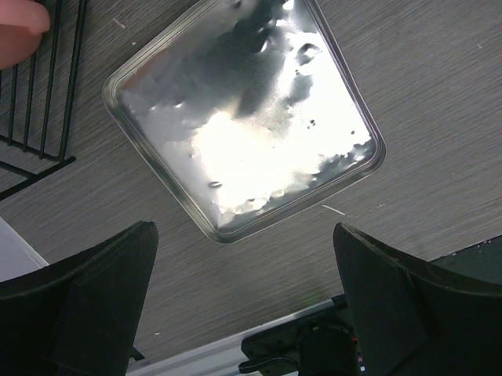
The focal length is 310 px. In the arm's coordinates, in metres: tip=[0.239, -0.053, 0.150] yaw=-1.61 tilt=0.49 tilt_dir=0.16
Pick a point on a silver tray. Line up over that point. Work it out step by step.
Silver tray: pixel (241, 106)
Where the gripper would land: (261, 150)
Gap right in the picture ~ -0.019 m
Gap up in the picture ~ 0.039 m
Picture right, in the arm's axes = (cos(yaw), sin(yaw)) = (cos(-1.61), sin(-1.61)) = (-0.039, -0.999)
Picture up, in the arm's axes = (-sin(yaw), cos(yaw)) = (0.999, -0.039)
Move = gap right * picture right + gap up * picture up = -0.019 * (-0.039, -0.999) + 0.039 * (0.999, -0.039) = (0.040, 0.017) m
New position = tip + move = (0.239, -0.053) + (0.040, 0.017) = (0.279, -0.036) m
Length of the move = sqrt(0.040**2 + 0.017**2) = 0.043 m
Already lined up (within 0.02 m)? 0.043 >= 0.02, so no
